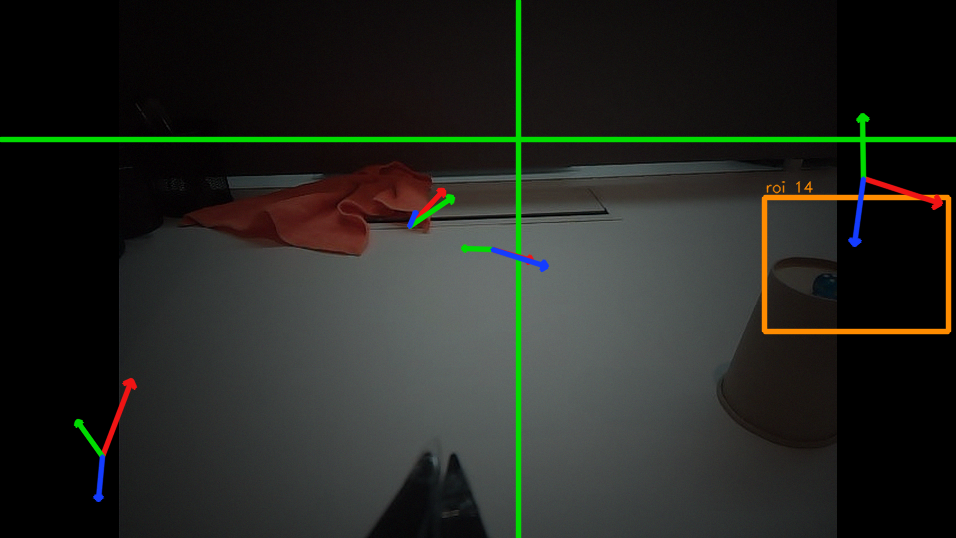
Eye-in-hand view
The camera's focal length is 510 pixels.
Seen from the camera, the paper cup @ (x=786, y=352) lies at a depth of 0.288 m.
